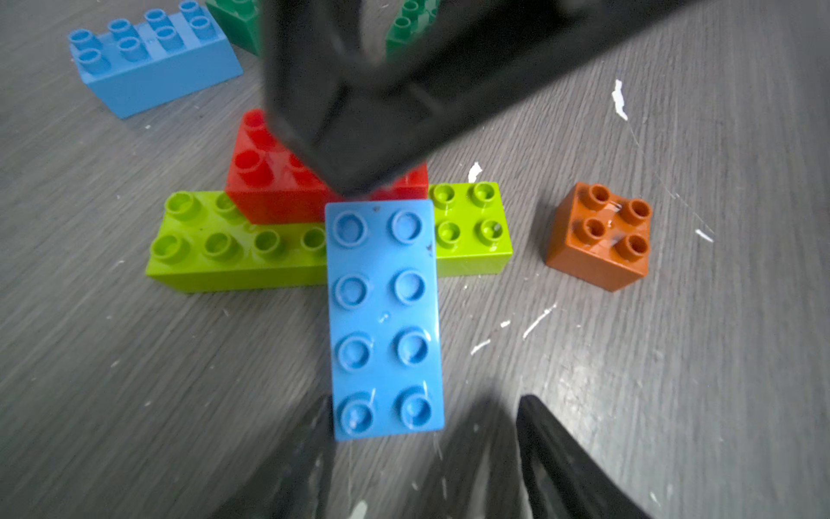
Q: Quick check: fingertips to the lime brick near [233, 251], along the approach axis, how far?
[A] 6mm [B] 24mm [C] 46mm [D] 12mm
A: B
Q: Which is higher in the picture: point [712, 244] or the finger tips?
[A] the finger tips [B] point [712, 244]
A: B
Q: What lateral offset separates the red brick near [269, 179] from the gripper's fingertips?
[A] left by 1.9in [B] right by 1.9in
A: A
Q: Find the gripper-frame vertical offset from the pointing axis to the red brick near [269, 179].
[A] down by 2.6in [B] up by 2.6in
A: B
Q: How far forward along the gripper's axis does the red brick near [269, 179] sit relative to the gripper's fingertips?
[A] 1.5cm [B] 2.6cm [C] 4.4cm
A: B
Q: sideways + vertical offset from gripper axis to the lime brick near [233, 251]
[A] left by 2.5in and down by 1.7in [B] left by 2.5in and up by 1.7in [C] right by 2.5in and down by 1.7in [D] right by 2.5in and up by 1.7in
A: B
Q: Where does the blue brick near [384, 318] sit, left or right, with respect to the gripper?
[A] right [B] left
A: B
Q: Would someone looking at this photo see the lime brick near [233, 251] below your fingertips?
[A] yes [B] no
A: B
